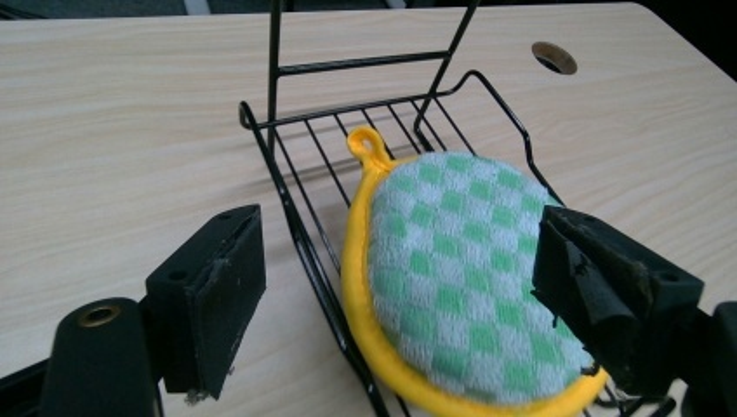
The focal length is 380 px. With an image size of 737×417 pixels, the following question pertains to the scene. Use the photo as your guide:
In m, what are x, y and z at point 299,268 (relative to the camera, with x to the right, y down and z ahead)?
(-0.034, 0.031, 0.194)

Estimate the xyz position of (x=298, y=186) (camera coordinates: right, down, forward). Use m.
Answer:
(-0.040, -0.012, 0.220)

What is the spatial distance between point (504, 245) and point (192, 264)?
12.0cm

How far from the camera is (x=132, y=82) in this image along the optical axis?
23.0cm

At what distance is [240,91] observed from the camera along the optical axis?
0.812ft

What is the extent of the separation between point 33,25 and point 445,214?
0.915 feet

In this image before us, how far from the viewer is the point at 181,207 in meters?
0.196

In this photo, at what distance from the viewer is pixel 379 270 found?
0.137 m

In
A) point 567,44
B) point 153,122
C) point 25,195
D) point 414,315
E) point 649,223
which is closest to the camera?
point 414,315

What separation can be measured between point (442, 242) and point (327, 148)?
0.120m

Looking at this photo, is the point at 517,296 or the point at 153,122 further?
the point at 153,122

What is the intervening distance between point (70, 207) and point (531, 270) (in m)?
0.213

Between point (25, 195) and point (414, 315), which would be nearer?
point (414, 315)

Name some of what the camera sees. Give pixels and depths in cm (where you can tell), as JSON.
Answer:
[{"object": "round pot holder", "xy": [452, 261], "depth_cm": 14.2}, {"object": "black wire rack", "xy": [298, 216]}]

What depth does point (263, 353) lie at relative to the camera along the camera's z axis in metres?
0.168

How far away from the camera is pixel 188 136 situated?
22.0cm

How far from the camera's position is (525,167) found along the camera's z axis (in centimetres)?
27.3

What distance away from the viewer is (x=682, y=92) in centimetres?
39.4
